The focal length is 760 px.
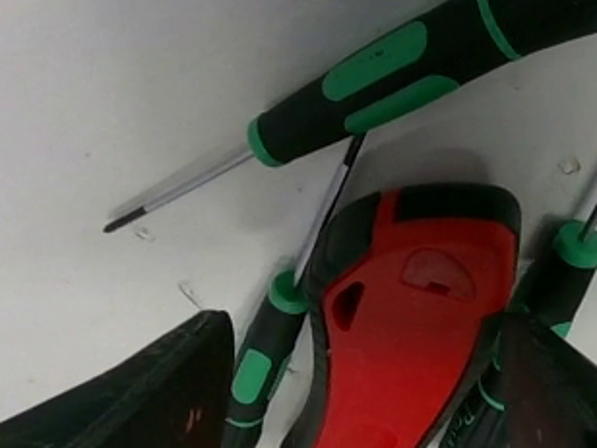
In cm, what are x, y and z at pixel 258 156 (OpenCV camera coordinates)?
(-0.7, -1.2, 13.9)

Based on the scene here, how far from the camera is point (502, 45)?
0.11 meters

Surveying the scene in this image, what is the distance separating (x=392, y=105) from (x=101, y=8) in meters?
0.05

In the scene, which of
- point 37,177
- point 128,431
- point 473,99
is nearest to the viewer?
point 128,431

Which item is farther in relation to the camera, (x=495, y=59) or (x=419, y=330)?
(x=419, y=330)

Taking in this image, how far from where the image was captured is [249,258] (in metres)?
0.17

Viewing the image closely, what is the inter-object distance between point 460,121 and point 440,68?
0.85 inches

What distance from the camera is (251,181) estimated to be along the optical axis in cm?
15.5

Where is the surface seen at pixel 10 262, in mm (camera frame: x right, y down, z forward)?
(-68, 9, 189)

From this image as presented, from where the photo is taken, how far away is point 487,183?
5.60 inches

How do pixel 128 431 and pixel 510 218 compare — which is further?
pixel 510 218

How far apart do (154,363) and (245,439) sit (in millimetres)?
96

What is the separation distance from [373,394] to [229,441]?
0.175 feet

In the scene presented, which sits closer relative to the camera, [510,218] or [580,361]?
[580,361]

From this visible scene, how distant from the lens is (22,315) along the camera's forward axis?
0.20m

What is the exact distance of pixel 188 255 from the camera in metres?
0.17

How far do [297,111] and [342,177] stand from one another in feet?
0.07

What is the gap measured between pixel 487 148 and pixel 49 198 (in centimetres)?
9.5

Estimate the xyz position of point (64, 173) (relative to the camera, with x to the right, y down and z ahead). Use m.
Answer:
(-0.048, -0.010, 0.164)

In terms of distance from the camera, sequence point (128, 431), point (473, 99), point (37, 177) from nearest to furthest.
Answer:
point (128, 431) < point (473, 99) < point (37, 177)

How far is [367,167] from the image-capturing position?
0.479 feet

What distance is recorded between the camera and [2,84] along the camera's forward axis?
0.494 ft

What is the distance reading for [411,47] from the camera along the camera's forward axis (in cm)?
11.6
